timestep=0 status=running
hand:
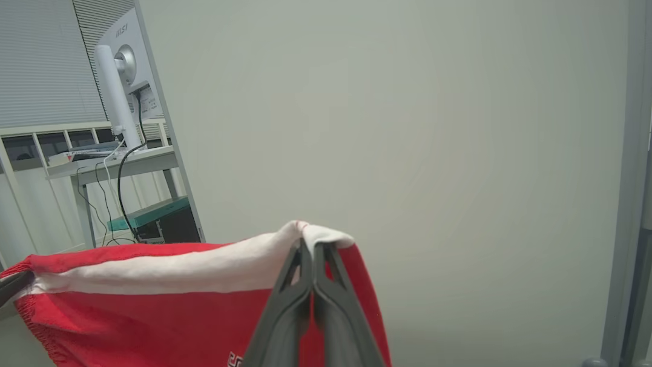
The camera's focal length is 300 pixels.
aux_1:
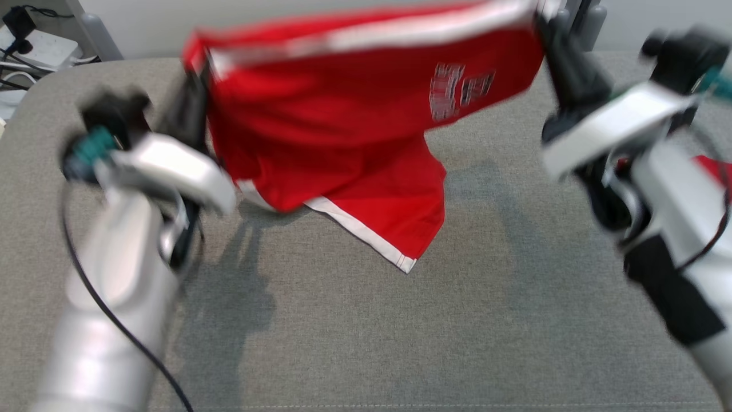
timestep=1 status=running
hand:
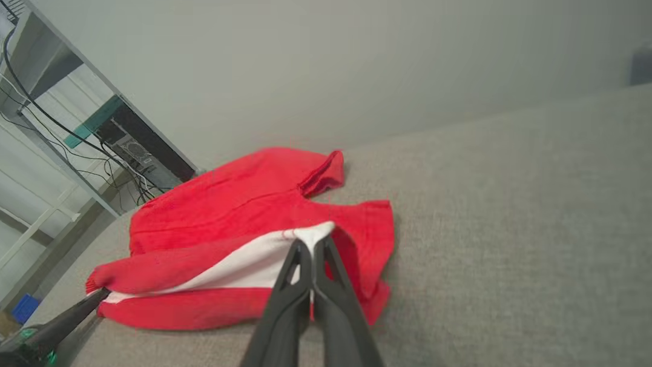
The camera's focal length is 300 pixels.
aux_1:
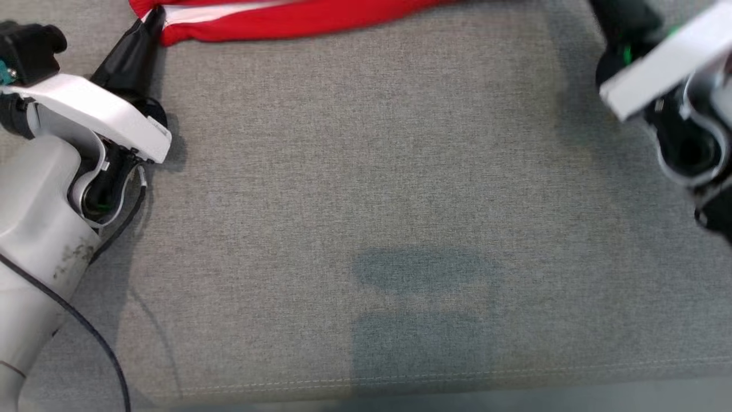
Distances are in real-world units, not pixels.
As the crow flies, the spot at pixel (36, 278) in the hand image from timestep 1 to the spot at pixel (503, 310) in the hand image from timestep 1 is 211.6 cm.
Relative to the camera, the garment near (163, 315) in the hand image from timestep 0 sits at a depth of 18.6 cm.
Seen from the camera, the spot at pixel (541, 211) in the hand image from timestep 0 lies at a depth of 49.4 cm.
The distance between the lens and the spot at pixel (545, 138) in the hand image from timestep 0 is 47.7 cm.
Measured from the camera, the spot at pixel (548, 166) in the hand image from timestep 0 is 48.0 cm away.
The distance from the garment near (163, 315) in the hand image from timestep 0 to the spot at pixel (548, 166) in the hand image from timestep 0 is 55.3 cm.
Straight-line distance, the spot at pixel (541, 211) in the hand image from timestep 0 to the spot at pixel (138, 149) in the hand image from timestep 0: 107.9 cm.
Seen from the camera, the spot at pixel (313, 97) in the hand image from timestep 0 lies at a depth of 62.0 cm.
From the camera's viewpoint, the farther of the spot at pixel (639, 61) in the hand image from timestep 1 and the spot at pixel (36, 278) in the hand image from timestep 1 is the spot at pixel (36, 278) in the hand image from timestep 1.
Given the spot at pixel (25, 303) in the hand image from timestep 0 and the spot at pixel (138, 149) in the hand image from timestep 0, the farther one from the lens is the spot at pixel (138, 149) in the hand image from timestep 0.
